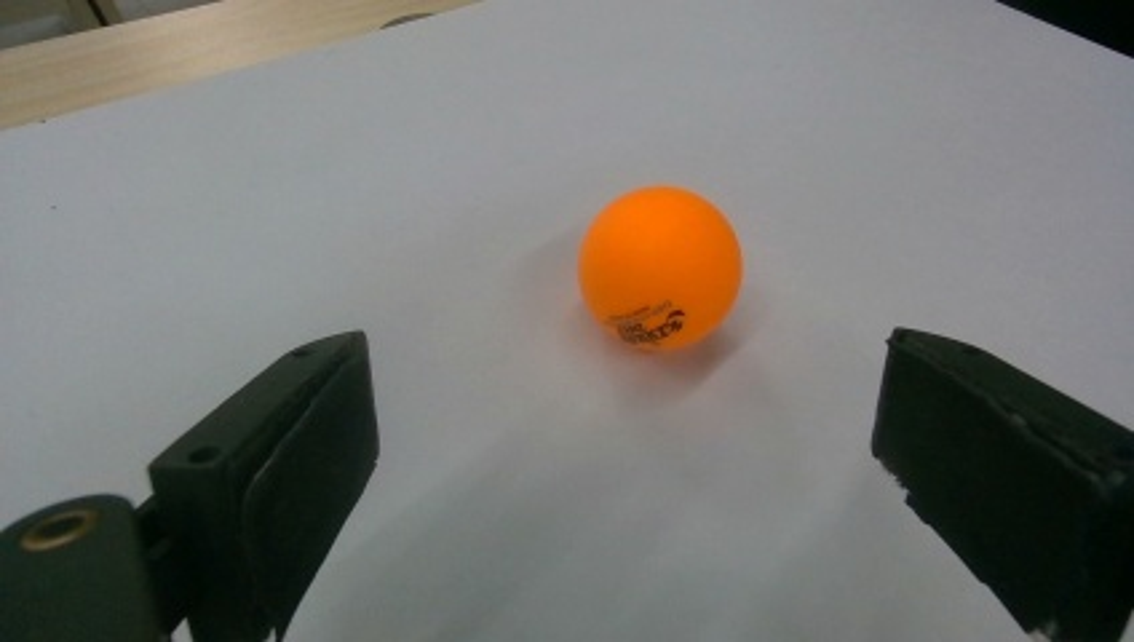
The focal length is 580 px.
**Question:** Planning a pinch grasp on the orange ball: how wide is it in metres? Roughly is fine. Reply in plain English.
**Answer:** 0.04 m or so.

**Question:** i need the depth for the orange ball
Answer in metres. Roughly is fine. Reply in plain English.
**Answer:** Approximately 0.13 m.

